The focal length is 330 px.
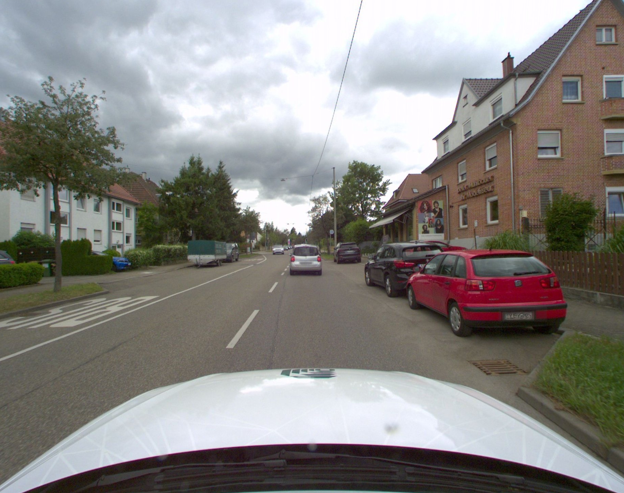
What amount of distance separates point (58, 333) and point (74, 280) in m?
11.1

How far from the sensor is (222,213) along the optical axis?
152 ft

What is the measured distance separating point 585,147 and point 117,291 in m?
23.3

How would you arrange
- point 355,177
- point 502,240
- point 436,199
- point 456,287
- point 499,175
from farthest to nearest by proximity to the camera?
point 355,177 → point 436,199 → point 499,175 → point 502,240 → point 456,287

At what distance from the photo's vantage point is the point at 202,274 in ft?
58.9

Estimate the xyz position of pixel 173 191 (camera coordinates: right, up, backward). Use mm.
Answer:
(-17662, 6842, -41163)

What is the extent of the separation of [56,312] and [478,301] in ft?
31.1

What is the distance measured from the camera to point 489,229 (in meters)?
20.5

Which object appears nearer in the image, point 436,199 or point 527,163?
point 527,163

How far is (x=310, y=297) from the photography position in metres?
9.47

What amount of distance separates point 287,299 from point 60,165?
8296 millimetres

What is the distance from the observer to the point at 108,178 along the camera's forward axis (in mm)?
11763

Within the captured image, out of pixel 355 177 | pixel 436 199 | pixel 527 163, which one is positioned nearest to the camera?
pixel 527 163

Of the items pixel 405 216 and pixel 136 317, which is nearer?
pixel 136 317

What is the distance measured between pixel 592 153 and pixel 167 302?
21.7 metres

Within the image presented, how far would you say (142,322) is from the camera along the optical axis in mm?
6575

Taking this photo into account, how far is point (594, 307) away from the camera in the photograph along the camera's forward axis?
6971 mm

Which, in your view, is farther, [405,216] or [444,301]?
[405,216]

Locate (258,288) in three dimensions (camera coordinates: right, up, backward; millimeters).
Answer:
(-1941, -1455, -11632)

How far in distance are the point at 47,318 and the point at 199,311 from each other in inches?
132

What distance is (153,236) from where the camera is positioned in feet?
136

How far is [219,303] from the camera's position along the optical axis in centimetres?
861

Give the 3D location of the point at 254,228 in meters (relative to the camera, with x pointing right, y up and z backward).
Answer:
(-8.54, 2.66, -47.99)
